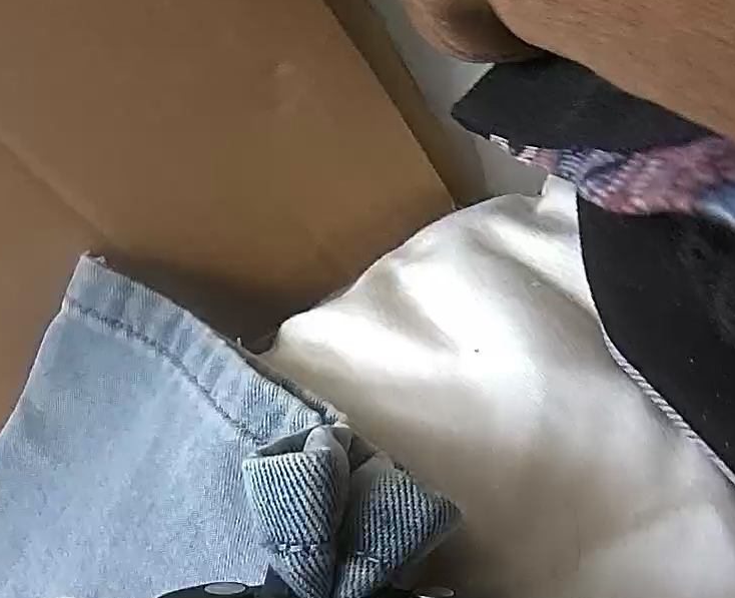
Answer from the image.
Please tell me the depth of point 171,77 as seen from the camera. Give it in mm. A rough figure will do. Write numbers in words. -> Two hundred two millimetres.
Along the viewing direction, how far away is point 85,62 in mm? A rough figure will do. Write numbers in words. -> One hundred ninety-three millimetres.
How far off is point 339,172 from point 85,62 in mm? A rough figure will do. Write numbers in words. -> Eighty-five millimetres.
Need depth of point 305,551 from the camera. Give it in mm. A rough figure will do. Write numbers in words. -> One hundred five millimetres.
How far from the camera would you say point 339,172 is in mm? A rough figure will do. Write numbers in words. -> Two hundred thirty-one millimetres.
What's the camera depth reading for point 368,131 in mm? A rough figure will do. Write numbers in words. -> Two hundred twenty-four millimetres.
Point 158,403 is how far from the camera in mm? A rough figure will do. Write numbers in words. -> Two hundred thirteen millimetres.
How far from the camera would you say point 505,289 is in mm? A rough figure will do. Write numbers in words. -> One hundred eighty-eight millimetres.
